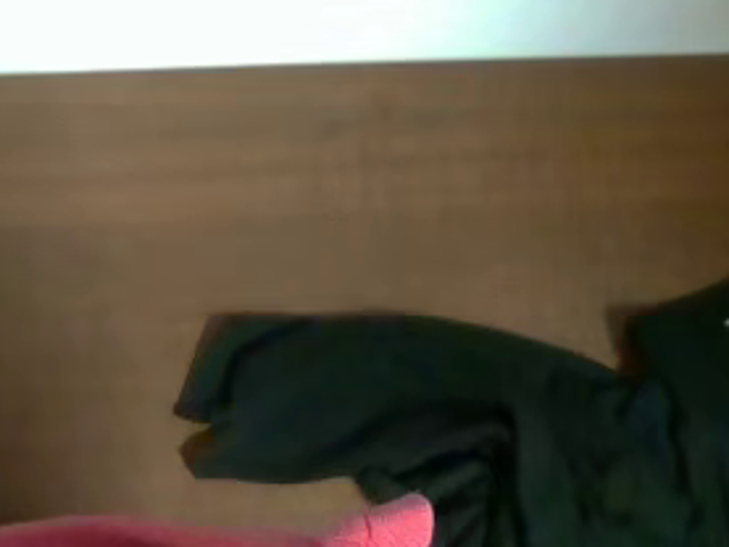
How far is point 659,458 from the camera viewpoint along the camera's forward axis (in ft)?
1.917

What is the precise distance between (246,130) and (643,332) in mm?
345

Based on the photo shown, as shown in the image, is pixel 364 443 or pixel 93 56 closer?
pixel 364 443

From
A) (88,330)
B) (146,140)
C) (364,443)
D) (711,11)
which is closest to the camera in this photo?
(364,443)

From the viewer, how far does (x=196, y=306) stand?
0.620 m

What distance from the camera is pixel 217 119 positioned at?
27.54 inches

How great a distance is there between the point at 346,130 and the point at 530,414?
28.4cm

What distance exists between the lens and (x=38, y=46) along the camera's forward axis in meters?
0.678

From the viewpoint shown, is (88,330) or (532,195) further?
(532,195)

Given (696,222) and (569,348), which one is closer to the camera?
(569,348)

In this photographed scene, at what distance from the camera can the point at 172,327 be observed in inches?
24.01

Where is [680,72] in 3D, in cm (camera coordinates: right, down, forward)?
(27.7, -17.8, 77.1)

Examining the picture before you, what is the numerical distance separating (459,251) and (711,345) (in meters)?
0.193

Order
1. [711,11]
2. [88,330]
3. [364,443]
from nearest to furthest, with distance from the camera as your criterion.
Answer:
[364,443]
[88,330]
[711,11]

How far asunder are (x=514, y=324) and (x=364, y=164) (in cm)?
17.6

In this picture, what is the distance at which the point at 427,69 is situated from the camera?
0.745 m

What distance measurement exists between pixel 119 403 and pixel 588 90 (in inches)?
18.49

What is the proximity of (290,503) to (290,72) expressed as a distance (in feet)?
1.199

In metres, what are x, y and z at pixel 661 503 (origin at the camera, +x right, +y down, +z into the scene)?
(0.195, 0.152, 0.572)

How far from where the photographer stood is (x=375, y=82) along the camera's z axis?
0.733m

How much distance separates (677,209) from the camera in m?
0.701

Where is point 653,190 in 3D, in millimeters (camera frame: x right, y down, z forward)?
(233, -67, 708)

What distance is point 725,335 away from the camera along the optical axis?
24.91 inches
